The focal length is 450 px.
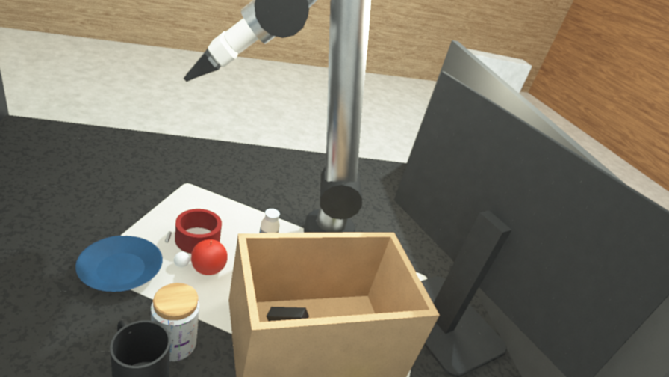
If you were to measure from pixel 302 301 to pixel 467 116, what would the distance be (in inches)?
18.81

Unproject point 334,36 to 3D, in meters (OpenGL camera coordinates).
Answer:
(-0.001, 0.273, -0.806)

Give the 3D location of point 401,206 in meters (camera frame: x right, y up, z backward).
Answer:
(0.151, -0.040, -1.010)

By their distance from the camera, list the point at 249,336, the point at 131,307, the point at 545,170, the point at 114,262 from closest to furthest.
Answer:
the point at 249,336 → the point at 545,170 → the point at 131,307 → the point at 114,262

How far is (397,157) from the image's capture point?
2.92 m

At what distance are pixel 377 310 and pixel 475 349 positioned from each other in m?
0.21

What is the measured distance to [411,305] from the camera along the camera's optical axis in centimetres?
78.0

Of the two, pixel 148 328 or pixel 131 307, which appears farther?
pixel 131 307

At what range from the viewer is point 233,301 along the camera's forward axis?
31.40 inches

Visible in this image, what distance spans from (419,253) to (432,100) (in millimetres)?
403

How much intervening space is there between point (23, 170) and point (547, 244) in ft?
3.65

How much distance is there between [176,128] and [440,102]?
205.7 cm

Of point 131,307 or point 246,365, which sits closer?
point 246,365

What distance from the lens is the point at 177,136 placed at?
130.2cm

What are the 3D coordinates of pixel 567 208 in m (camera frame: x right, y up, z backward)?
(0.354, -0.030, -0.683)

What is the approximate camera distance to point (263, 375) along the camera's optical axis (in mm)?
689

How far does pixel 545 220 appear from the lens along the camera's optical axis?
0.71 meters

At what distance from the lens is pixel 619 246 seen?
2.051ft

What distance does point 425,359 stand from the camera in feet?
2.80

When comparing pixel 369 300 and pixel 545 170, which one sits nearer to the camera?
pixel 545 170

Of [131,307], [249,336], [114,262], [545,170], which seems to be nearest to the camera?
[249,336]

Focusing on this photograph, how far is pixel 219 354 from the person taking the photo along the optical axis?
30.07 inches

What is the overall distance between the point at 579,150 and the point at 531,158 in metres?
0.13
